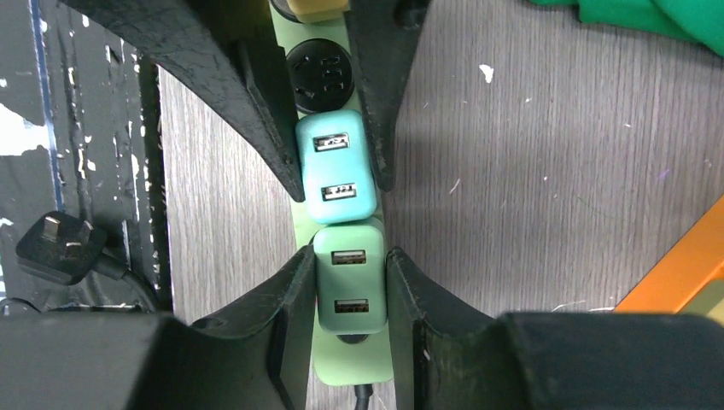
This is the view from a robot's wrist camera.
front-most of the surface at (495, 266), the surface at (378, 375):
the surface at (378, 375)
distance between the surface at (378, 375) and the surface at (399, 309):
92 mm
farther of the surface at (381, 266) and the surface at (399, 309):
the surface at (381, 266)
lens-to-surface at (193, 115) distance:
219 mm
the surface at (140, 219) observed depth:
230 mm
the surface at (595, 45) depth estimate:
196 mm
